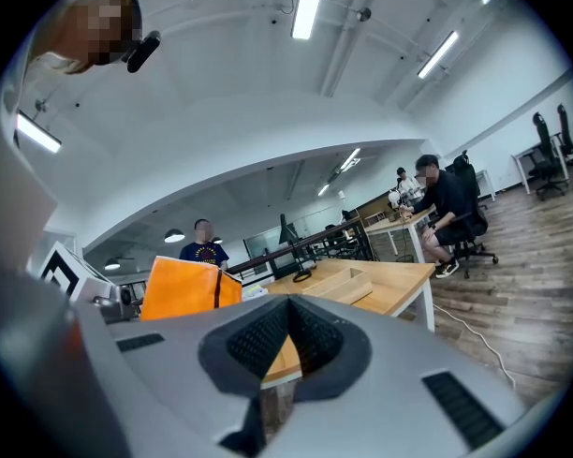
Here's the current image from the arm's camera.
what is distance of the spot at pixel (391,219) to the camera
1681mm

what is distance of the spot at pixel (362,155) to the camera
4144mm

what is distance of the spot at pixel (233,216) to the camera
6199mm

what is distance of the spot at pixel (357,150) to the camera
3560mm

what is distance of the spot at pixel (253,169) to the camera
1741mm

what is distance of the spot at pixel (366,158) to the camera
4338mm

